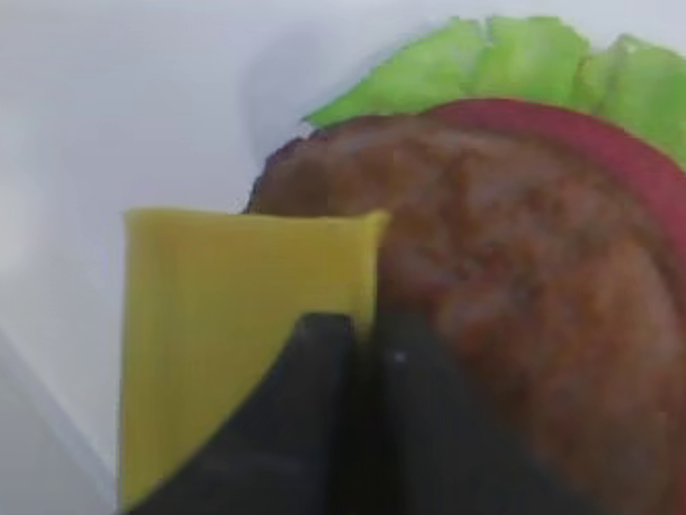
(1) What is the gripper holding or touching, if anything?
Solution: The dark gripper appears to be at the edge of a flat yellow square, perhaps gripping it.
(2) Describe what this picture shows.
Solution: A dark gripper reaches over a yellow square that looks like a cheese slice, beside a brown patty with a red slice and green lettuce behind it, on a pale surface.
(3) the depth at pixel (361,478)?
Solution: 119mm
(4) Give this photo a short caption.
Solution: Gripper over burger ingredients
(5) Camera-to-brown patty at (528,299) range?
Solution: 156mm
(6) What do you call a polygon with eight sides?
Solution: An octagon
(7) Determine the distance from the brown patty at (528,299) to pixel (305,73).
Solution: 86mm
